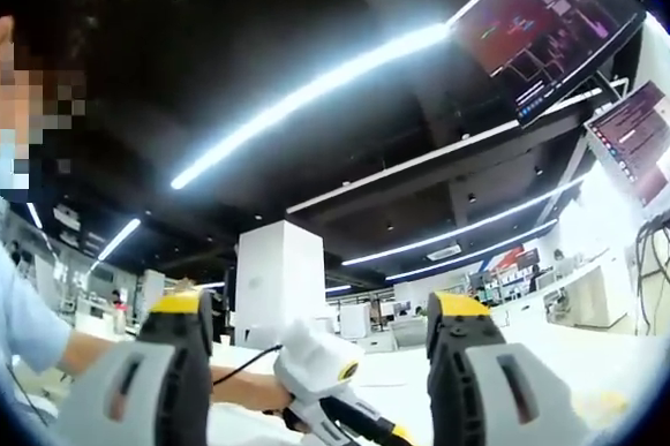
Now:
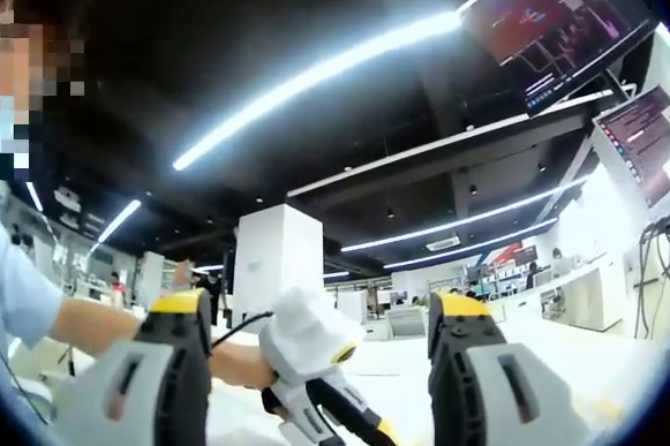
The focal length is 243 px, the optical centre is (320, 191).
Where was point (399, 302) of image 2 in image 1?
[402, 313]
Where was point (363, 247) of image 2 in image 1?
[364, 260]
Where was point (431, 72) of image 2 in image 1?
[425, 82]
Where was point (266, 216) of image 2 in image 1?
[266, 232]
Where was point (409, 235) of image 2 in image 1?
[410, 246]
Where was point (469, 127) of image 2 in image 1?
[465, 136]
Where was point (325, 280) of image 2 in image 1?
[327, 294]
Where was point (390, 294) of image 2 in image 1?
[393, 305]
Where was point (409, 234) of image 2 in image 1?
[410, 245]
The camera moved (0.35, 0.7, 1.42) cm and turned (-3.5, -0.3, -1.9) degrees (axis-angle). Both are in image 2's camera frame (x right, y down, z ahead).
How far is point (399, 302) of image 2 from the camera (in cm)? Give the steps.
Same point in image 1: (402, 313)
Lens distortion: too large to triangulate
Estimated depth ≈ 459.8 cm
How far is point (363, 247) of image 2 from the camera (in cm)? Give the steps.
Same point in image 1: (364, 260)
Lens distortion: small
With the camera's turn undone = (364, 260) rotated by (3.5, 0.3, 1.9) degrees = (363, 246)
Shift in y = 246 - 247 = -1 px, too small to triangulate
Estimated depth ≈ 502.2 cm
